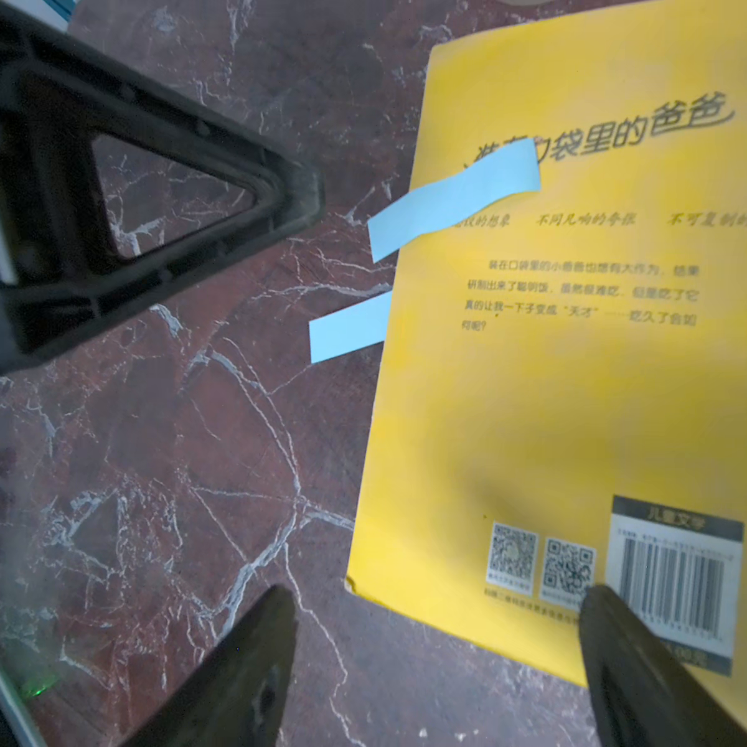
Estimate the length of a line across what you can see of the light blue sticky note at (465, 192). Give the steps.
True size ~ 7.9 cm
Edges: (370, 234), (537, 161)
Size in the image = sqrt((537 - 370)**2 + (234 - 161)**2) = 182 px
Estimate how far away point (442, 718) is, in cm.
15.8
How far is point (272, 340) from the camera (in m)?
0.218
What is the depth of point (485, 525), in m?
0.142
